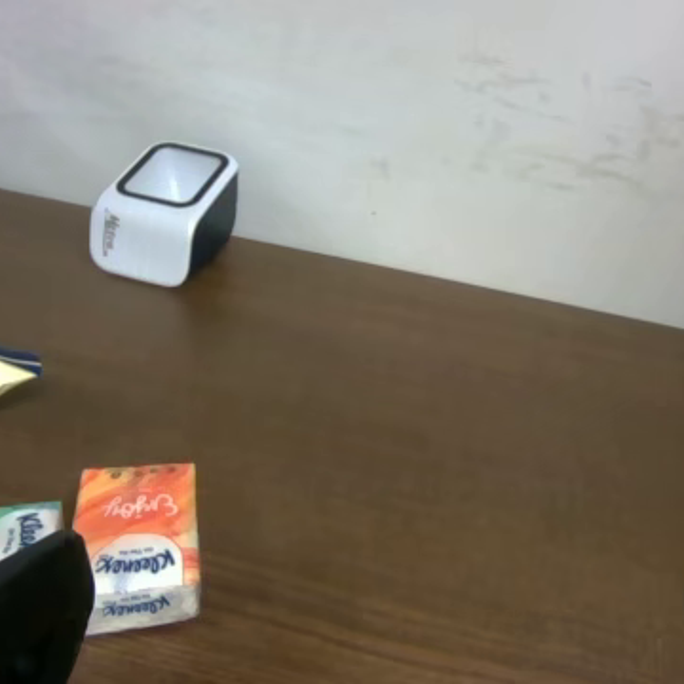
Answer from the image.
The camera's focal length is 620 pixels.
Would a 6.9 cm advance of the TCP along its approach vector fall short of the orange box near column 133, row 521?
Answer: Yes.
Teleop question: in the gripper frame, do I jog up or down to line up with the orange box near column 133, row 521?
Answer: Down.
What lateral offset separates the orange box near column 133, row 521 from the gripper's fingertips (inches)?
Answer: Left 4.3 in.
